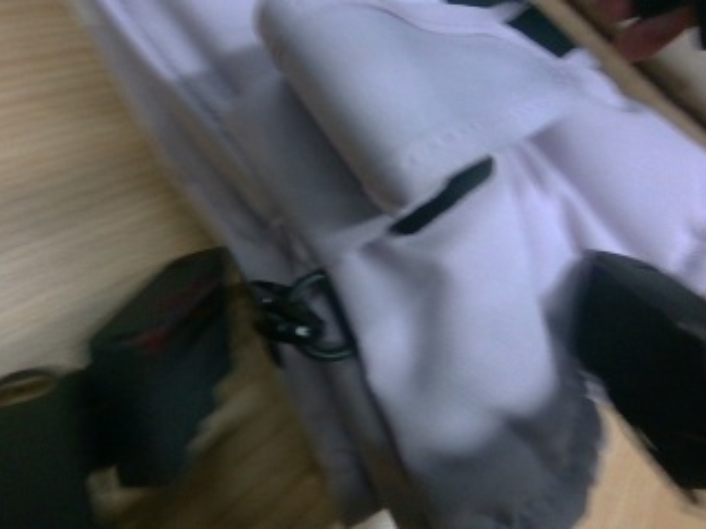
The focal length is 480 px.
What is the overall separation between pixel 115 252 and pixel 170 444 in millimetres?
51

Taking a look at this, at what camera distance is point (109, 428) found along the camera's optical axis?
64 millimetres

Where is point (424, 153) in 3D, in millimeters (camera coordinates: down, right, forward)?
(-15, 10, 63)

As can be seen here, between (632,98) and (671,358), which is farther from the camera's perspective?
(632,98)

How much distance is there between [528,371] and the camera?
78mm

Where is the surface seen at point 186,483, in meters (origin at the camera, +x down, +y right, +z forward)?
(0.042, -0.032, 0.091)

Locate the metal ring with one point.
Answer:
(334, 351)

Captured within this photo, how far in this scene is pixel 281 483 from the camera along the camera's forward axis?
0.10 metres

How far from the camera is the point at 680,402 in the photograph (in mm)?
70

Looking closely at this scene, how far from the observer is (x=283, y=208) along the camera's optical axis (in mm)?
73

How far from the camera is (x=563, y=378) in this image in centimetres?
8.5

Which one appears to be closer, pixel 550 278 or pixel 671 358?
pixel 671 358

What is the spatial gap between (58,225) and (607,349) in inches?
4.31

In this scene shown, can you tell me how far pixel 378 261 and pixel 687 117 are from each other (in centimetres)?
20.7

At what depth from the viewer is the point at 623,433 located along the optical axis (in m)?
0.13

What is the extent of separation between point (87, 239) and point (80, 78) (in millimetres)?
41

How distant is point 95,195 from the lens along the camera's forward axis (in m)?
0.10
